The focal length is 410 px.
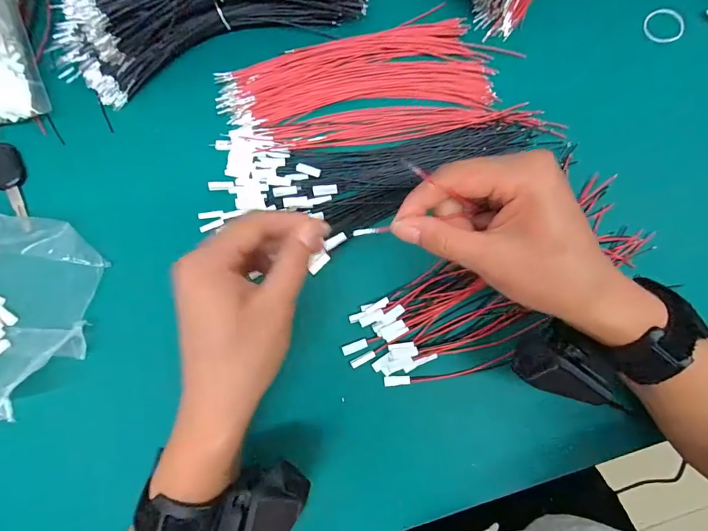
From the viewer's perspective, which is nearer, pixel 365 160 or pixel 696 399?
pixel 696 399

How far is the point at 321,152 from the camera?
1.163 ft

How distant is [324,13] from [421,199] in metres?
0.233

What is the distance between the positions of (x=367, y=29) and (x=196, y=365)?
0.348 m

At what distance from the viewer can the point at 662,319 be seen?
220 millimetres

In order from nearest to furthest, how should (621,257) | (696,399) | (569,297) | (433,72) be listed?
(569,297) < (696,399) < (621,257) < (433,72)

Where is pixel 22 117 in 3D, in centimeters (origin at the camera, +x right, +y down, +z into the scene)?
(-28.2, -12.6, 35.7)

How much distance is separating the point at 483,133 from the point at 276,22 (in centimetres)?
21.0

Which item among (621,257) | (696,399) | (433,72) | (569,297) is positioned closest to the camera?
(569,297)

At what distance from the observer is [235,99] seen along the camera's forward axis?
364mm

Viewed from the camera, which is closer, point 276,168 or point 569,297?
point 569,297

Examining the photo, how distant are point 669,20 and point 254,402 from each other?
18.82 inches

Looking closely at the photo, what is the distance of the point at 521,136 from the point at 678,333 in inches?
7.84

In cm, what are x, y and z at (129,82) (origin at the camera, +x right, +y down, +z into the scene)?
(-19.3, -15.8, 36.1)

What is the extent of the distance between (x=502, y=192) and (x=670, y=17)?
1.078 ft

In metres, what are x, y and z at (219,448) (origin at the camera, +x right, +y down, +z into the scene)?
(-0.071, 0.096, 0.217)

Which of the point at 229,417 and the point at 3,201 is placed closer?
the point at 229,417

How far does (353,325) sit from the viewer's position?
319mm

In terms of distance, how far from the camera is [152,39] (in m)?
0.347

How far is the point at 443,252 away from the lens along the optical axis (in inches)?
8.97

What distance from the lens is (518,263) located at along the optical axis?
215 mm

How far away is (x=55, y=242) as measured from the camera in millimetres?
321

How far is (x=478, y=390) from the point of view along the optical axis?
0.316m
